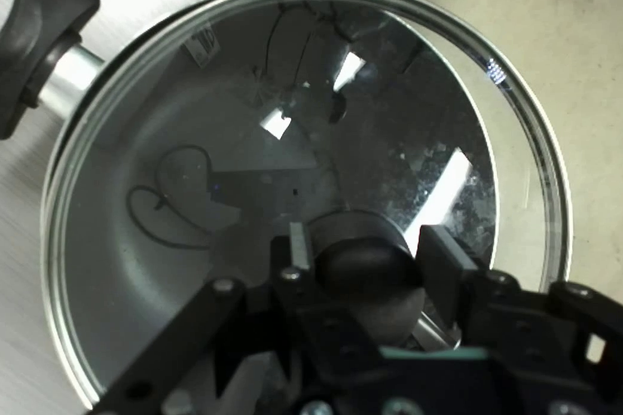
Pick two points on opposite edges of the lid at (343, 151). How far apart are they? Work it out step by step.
Real size ≈ 23.1 cm
Opposite edges: (44, 226), (537, 103)
Size in pixels = √((537 − 44)² + (226 − 103)²) = 508 px
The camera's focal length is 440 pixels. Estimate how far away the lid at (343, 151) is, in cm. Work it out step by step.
Distance = focal length × real size ÷ size in pixels = 440 × 23.1 ÷ 508 = 20.0 cm
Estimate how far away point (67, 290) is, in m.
0.19
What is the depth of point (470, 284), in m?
0.13
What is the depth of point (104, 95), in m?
0.18
